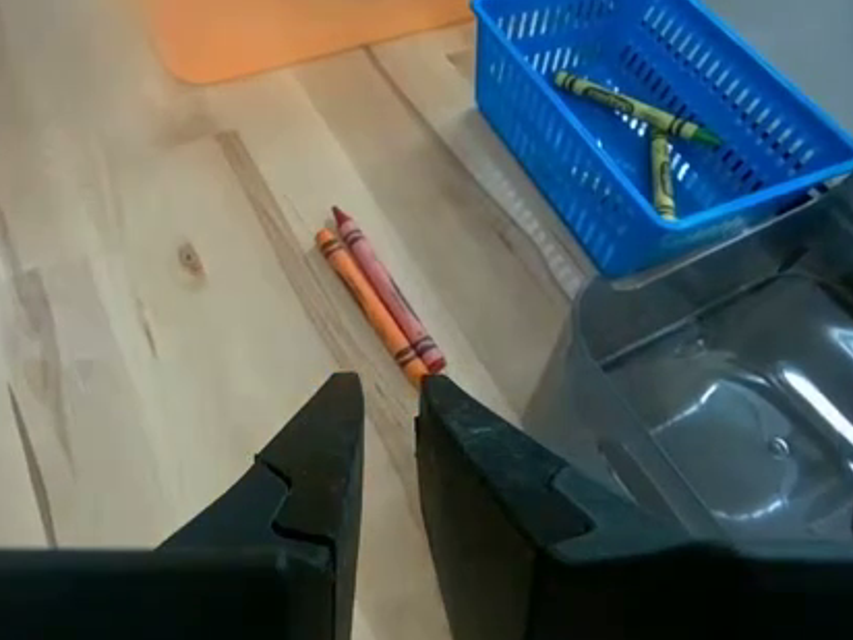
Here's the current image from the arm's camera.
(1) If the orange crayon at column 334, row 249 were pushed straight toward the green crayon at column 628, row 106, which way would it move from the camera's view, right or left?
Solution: Right.
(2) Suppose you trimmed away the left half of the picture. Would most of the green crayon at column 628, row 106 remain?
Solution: Yes.
